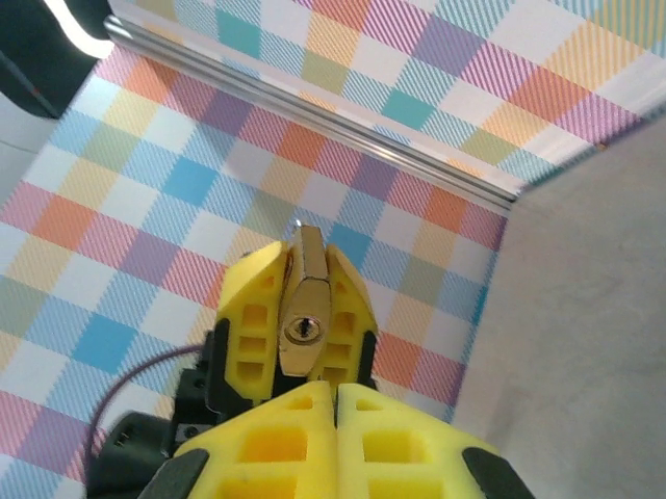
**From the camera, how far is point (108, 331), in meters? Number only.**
0.75

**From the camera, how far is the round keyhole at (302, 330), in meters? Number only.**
0.15

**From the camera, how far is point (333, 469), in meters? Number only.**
0.06

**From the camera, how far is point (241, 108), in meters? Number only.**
0.89

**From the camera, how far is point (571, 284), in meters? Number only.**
0.59

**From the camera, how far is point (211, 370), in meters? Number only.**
0.16

